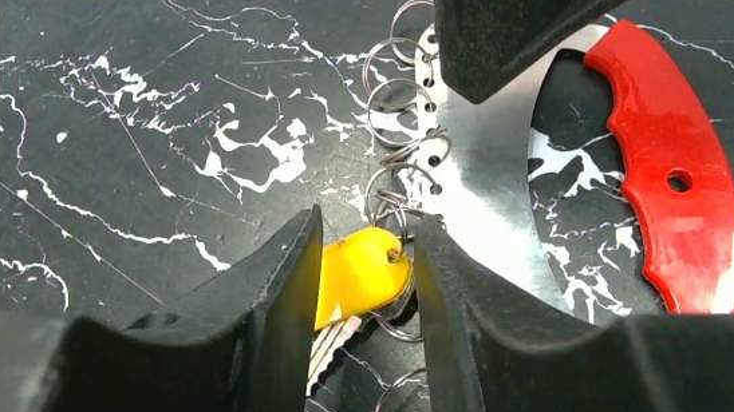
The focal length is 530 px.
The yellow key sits 1.4 cm from the gripper's fingertips.
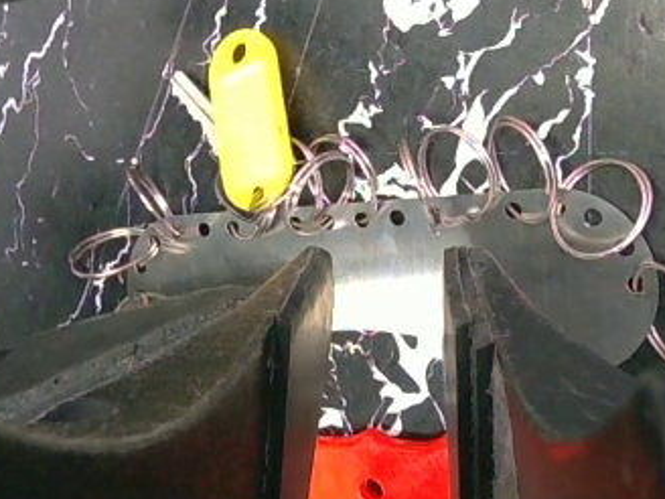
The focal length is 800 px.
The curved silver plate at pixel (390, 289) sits 5.5 cm from the gripper's fingertips.
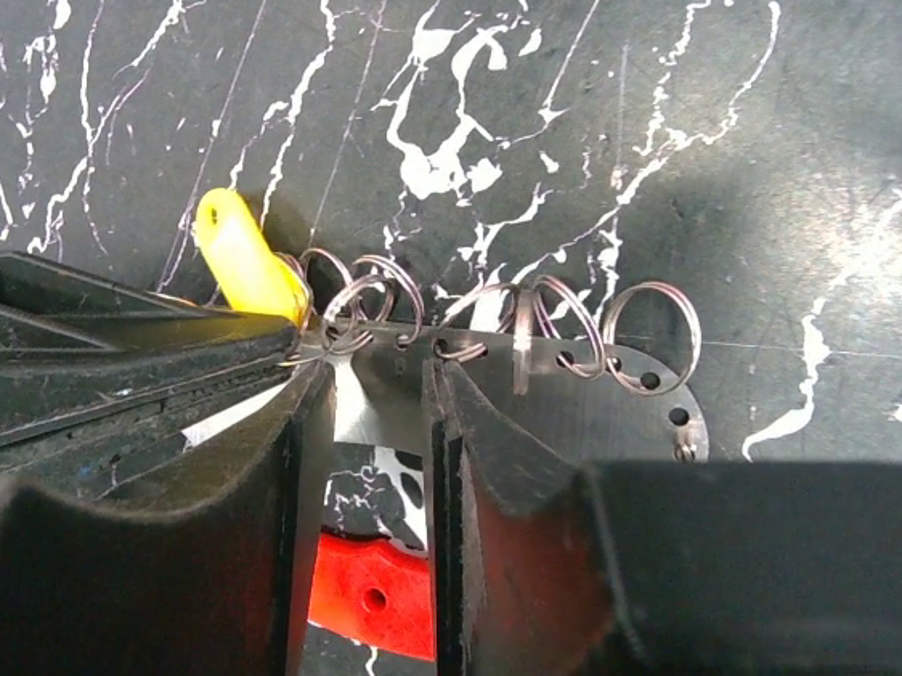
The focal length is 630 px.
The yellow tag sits 3.9 cm from the gripper's fingertips.
